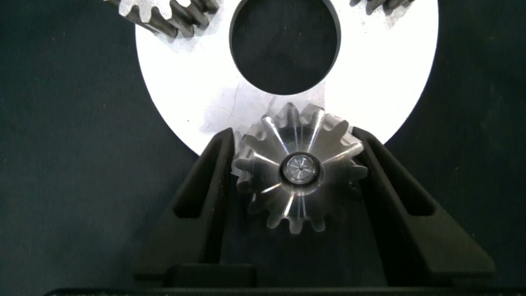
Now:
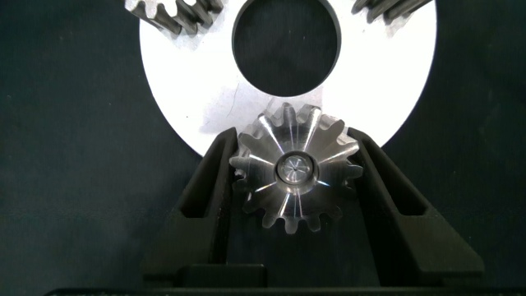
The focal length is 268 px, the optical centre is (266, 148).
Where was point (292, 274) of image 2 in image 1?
[293, 274]
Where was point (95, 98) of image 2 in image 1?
[90, 99]
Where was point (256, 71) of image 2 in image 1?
[253, 70]
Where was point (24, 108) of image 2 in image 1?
[18, 110]
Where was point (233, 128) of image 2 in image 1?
[230, 129]
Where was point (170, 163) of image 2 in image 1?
[167, 164]
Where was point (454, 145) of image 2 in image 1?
[456, 140]
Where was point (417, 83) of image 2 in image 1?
[418, 78]
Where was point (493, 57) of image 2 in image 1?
[495, 49]
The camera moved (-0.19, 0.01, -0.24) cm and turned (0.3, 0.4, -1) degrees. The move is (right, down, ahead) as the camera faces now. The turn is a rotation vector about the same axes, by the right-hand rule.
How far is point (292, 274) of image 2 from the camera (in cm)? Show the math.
Match in image 1: (293, 274)
Lens distortion: small
Without the rotation = (293, 274) rotated by (-0.3, -0.4, 1) degrees = (289, 276)
Disparity in x = 289 - 292 = -3 px, too small to triangulate
Depth by eye ≈ 14.9 cm
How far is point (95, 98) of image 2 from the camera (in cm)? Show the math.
Match in image 1: (90, 99)
Lens distortion: small
Without the rotation = (90, 99) rotated by (-0.3, -0.4, 1) degrees = (88, 97)
Disparity in x = 88 - 95 = -7 px, too small to triangulate
Depth by eye ≈ 13.3 cm
